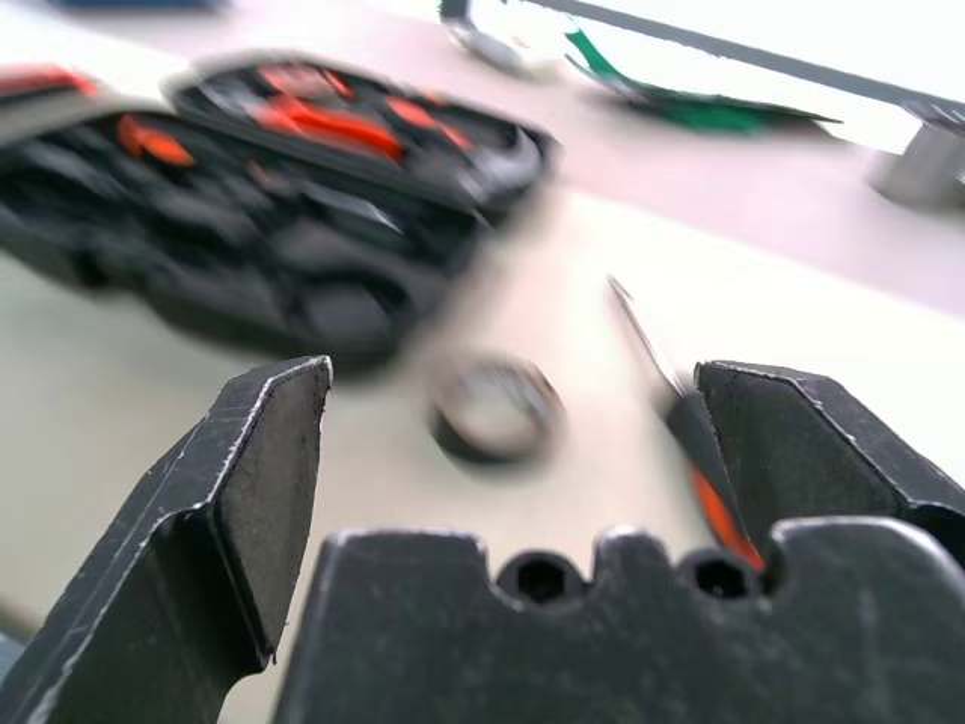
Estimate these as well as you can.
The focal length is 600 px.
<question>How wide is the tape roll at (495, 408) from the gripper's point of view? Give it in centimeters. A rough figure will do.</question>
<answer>5 centimeters</answer>
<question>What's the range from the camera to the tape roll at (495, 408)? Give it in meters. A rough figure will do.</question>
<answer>0.23 meters</answer>
